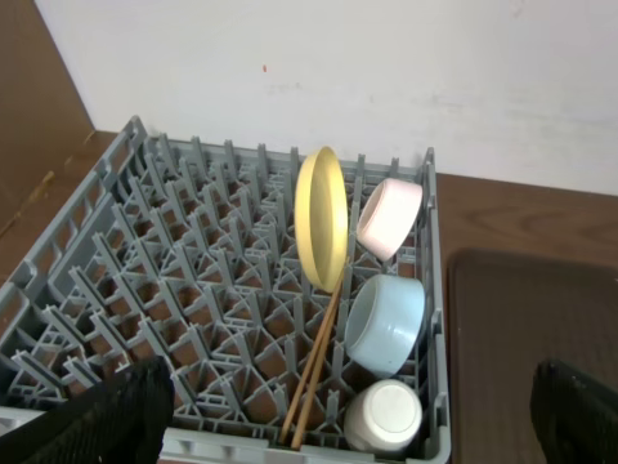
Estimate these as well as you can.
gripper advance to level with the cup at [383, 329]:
0.27 metres
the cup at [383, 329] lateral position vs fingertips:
Right: 0.04 metres
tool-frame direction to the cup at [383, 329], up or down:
Down
